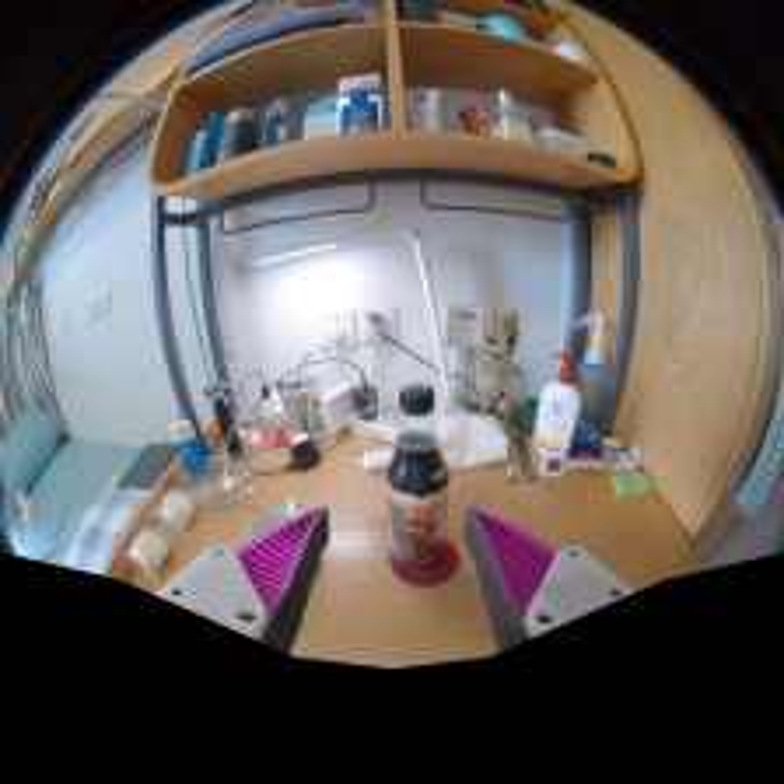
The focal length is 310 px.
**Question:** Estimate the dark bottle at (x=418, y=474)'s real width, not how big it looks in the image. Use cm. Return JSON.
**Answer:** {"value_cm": 5.2}

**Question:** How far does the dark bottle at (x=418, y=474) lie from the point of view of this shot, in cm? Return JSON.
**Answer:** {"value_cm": 26.9}

